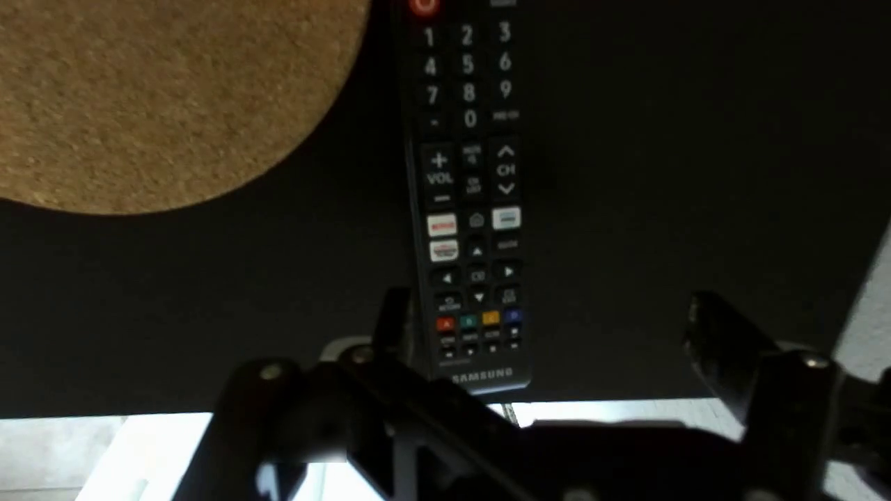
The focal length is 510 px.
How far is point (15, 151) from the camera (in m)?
0.165
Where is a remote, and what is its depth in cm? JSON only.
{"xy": [456, 33], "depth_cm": 15.7}
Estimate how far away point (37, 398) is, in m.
0.208
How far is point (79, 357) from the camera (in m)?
0.203
